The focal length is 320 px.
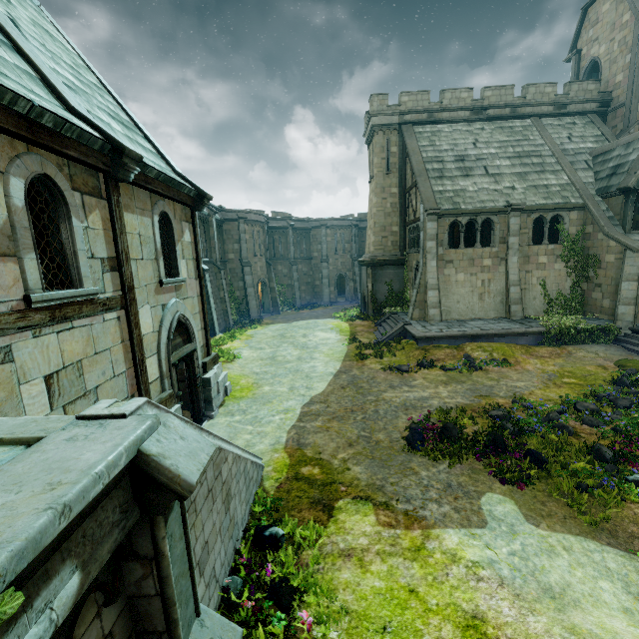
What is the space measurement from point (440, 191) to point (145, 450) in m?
21.6

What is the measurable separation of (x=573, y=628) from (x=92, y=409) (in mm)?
6719

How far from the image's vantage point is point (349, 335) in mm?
21781

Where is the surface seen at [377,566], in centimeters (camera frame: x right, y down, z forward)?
(100, 423, 546)

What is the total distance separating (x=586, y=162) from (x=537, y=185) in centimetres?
433

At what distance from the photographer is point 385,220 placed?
24828mm

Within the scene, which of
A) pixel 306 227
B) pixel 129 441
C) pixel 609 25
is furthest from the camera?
pixel 306 227

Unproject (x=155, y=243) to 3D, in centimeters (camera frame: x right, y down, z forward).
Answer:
(-437, -203, 849)

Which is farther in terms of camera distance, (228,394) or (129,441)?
(228,394)

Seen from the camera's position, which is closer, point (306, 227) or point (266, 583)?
point (266, 583)

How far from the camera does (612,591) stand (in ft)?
16.7

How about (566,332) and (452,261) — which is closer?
(566,332)

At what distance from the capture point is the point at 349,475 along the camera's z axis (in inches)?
308

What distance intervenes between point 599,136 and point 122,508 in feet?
105

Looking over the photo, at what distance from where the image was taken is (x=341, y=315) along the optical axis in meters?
28.9

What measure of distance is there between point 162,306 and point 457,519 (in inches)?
339

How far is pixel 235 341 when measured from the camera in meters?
20.5

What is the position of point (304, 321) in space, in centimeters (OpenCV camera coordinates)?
(-128, 21, 2636)

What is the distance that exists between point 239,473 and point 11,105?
22.0 ft

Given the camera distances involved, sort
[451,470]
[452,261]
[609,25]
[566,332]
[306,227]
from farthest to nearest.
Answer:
[306,227] → [609,25] → [452,261] → [566,332] → [451,470]

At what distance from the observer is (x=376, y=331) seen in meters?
22.4

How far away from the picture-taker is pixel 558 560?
5516 mm

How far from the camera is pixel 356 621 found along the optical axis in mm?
4641
